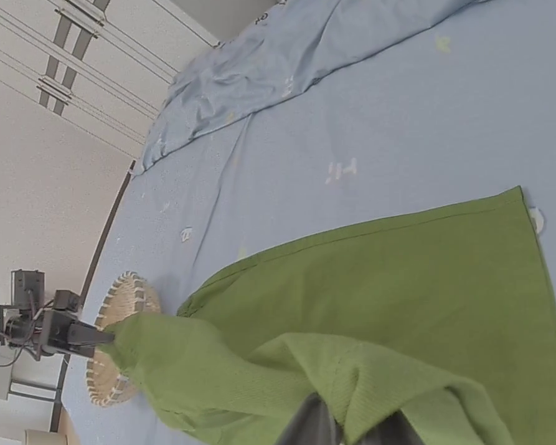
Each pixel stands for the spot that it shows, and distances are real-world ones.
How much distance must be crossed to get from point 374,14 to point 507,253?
0.432 m

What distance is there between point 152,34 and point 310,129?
1180mm

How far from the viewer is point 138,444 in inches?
20.39

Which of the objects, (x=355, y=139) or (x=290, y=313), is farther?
(x=355, y=139)

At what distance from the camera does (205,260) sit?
0.575 meters

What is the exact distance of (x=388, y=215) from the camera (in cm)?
32.5

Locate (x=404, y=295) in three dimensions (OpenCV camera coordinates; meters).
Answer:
(0.110, 0.064, 0.265)

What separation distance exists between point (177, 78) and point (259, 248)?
1091mm

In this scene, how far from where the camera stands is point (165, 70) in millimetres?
1477

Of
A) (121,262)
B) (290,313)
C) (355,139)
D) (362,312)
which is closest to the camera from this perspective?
(362,312)

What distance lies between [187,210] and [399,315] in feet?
1.910

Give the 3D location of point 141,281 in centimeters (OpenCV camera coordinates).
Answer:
(-27.0, 11.2, 61.6)

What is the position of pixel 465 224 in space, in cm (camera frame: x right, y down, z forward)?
(16.3, 0.2, 25.1)

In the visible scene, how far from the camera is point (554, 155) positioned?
213 mm

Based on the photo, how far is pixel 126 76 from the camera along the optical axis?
5.137ft

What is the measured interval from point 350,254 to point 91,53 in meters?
1.756

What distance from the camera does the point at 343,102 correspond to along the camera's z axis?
1.555 feet

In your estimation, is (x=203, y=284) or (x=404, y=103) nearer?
(x=404, y=103)

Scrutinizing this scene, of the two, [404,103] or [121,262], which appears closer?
[404,103]

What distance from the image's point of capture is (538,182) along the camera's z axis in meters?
0.217

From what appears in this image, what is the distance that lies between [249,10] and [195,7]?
0.960 feet

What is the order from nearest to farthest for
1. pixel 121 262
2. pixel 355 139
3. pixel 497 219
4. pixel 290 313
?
pixel 497 219 < pixel 290 313 < pixel 355 139 < pixel 121 262

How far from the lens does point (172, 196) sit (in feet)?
2.819
